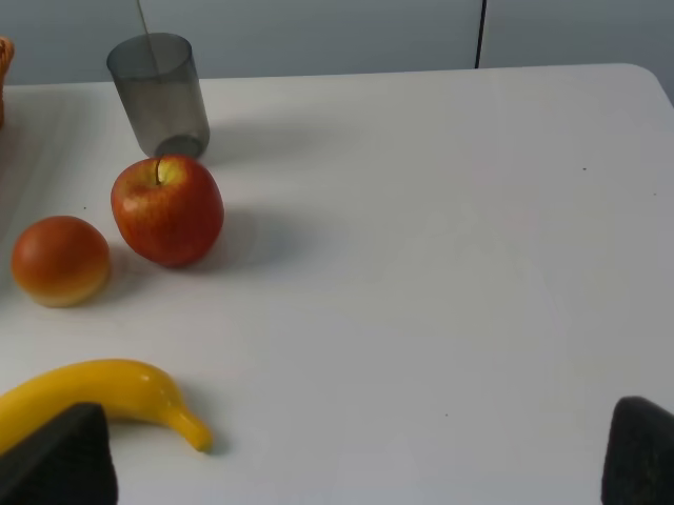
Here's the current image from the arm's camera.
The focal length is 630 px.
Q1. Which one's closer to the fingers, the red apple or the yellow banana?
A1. the yellow banana

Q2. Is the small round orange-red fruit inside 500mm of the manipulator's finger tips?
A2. yes

